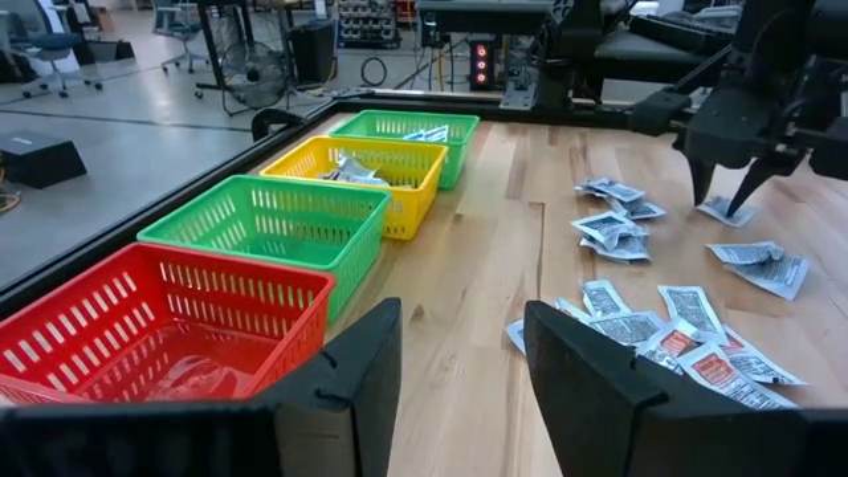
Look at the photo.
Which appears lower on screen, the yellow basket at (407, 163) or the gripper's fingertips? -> The gripper's fingertips
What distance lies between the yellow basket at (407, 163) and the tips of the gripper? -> 14.7 in
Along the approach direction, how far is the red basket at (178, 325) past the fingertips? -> 6.5 in
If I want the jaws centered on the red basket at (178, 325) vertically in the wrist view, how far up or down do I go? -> Down by 4.0 in
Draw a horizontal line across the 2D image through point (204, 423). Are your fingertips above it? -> Yes
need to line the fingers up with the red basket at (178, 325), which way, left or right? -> Left
